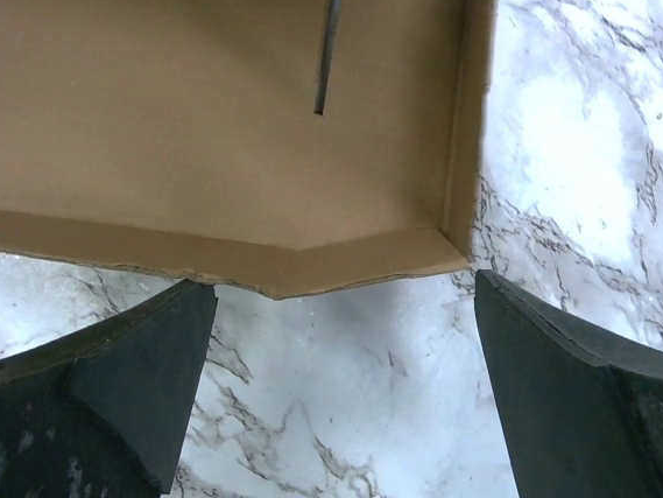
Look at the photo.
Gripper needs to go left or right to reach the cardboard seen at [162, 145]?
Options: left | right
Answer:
left
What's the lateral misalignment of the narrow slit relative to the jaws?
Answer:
0.007 m left
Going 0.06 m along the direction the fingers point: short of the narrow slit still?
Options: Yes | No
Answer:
Yes
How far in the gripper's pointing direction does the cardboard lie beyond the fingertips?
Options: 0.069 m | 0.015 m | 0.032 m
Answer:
0.069 m
